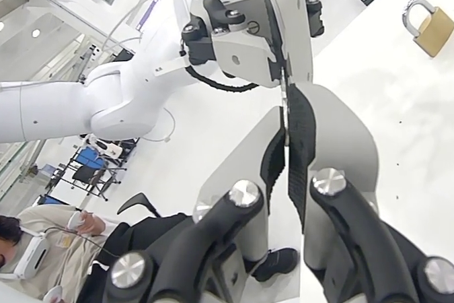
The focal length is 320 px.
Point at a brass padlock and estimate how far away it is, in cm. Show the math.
Pixel: (439, 26)
Opposite edges: (413, 37), (441, 10)
Span in the image = sqrt((441 - 413)^2 + (37 - 10)^2) = 39 px
Actual span: about 4.0 cm
Depth = focal length * actual span / span in the image = 320 * 4.0 / 39 = 32.8 cm
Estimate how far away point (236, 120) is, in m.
3.206
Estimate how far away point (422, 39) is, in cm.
34.8
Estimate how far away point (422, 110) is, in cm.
32.8
